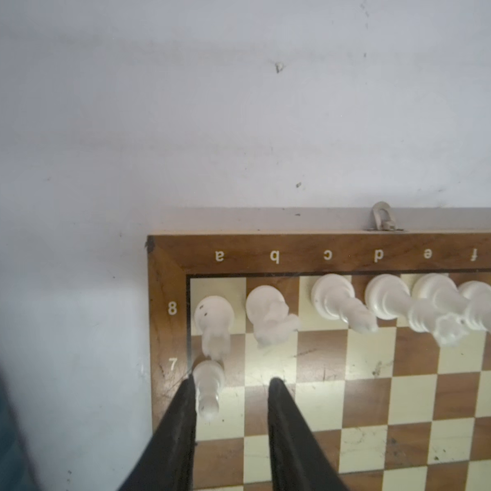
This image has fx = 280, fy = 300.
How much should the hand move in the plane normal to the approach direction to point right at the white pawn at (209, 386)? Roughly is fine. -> Left 0.01 m / down 0.02 m.
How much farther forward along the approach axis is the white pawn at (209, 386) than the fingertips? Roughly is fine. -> 0.02 m.
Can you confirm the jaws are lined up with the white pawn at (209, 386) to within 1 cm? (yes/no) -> No.
